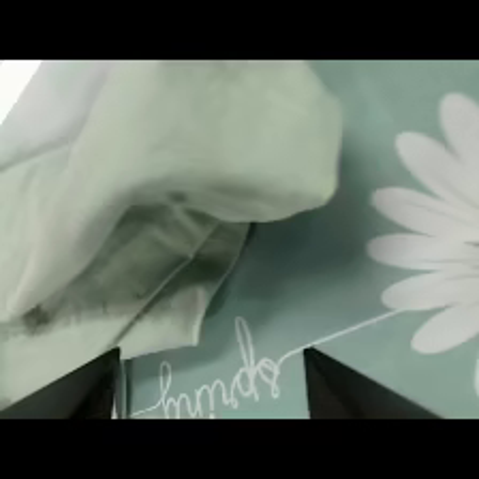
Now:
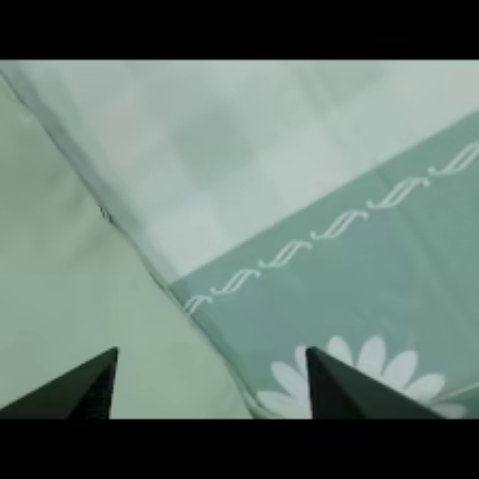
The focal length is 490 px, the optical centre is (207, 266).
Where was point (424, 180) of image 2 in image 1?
out of view
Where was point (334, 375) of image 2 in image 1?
on the gripper
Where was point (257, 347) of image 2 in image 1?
[367, 111]
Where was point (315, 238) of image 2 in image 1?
out of view
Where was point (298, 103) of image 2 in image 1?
out of view
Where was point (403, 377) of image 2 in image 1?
out of view
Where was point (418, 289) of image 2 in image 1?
out of view
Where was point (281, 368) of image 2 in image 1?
[409, 145]
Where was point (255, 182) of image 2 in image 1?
out of view
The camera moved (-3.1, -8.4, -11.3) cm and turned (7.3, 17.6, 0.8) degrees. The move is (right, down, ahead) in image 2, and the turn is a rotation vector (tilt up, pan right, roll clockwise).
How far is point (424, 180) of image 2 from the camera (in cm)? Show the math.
In image 1: out of view, so can't triangulate
Estimated depth ≈ 26.3 cm
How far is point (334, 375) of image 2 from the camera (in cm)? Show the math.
In image 1: it moves with the camera, so can't triangulate
Estimated depth ≈ 16.5 cm
